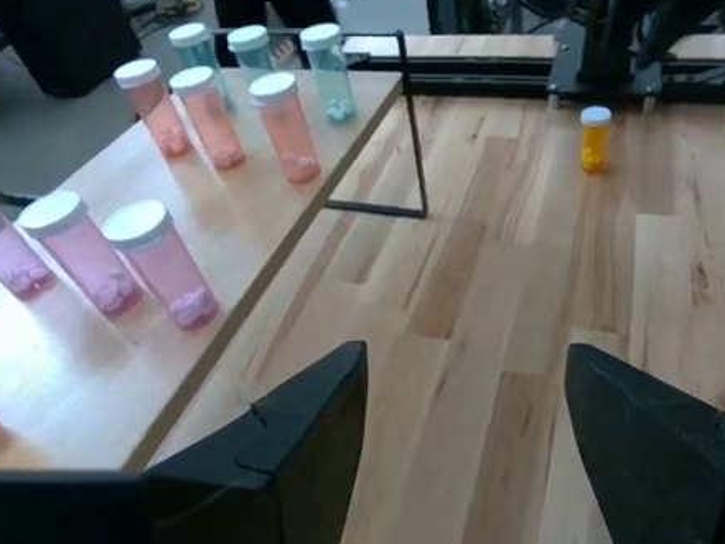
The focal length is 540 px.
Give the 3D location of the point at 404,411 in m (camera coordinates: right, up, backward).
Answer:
(0.031, -0.098, -0.374)

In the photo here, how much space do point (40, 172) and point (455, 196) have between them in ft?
8.356

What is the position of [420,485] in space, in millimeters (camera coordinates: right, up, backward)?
(38, -135, -334)

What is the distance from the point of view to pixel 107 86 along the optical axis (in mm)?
3115

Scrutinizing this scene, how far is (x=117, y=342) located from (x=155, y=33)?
387.8cm

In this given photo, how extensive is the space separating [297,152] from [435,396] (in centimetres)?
19.1

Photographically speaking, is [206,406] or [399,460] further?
[206,406]

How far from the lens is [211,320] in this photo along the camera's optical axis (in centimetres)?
26.6

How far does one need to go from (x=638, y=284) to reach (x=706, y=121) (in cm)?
26.1

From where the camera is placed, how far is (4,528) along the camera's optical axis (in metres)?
0.037

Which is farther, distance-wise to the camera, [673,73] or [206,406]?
[673,73]

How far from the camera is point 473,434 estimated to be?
1.148 feet

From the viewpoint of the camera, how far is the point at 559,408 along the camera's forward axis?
348 millimetres

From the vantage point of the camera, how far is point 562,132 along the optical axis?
22.33 inches

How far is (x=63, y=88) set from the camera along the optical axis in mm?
3158

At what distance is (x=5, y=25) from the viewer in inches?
116.86

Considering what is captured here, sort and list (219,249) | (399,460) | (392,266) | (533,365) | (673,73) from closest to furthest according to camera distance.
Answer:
(219,249) → (399,460) → (533,365) → (392,266) → (673,73)

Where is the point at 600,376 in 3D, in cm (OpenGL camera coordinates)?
(4.0, -1.8, -8.5)

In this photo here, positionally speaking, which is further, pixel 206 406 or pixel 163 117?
pixel 206 406

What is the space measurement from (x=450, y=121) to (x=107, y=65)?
3.212 meters

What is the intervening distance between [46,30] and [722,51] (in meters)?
3.260

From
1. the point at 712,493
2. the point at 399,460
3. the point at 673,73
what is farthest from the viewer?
the point at 673,73

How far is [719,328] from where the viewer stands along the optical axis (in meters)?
0.359
